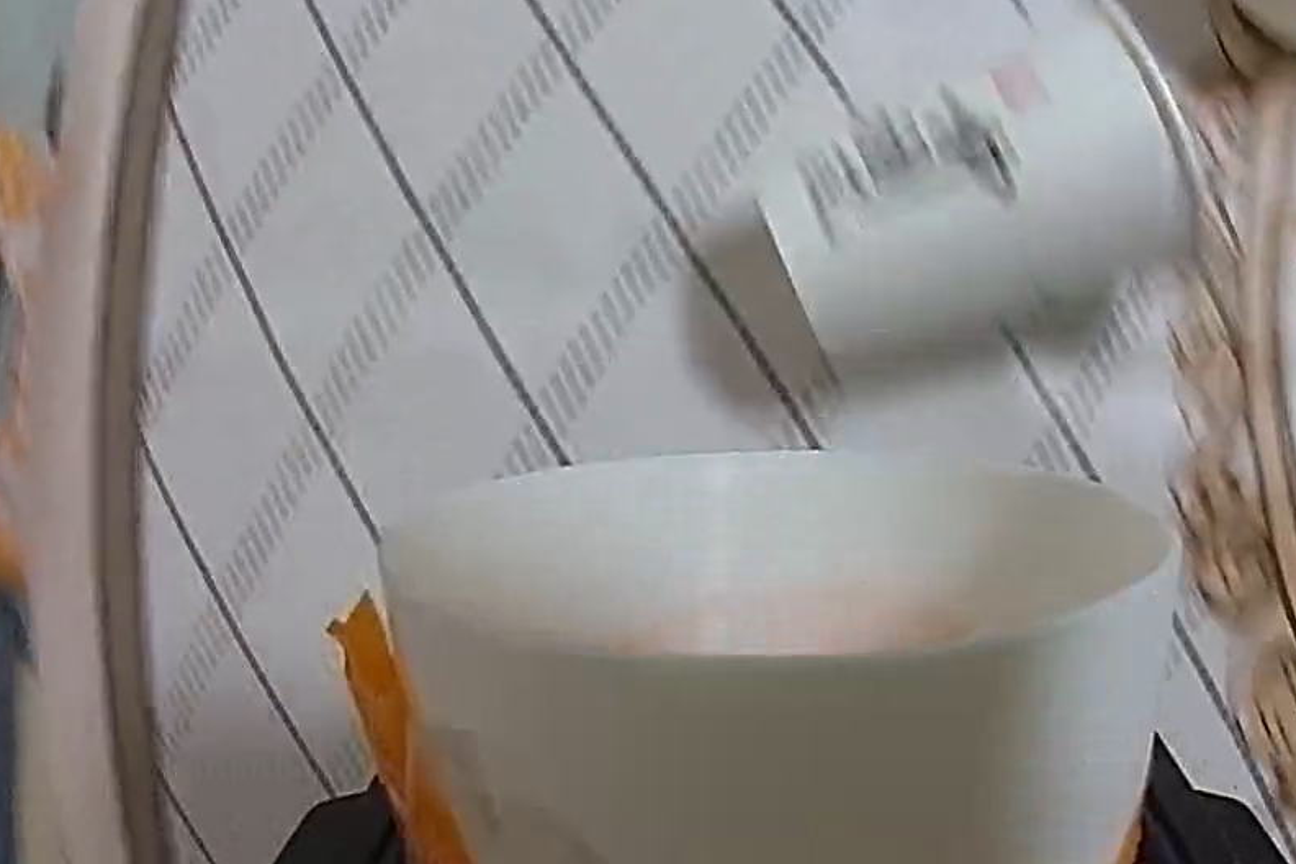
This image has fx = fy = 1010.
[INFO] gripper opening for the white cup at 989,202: 2.1 inches
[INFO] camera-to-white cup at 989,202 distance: 7.9 inches
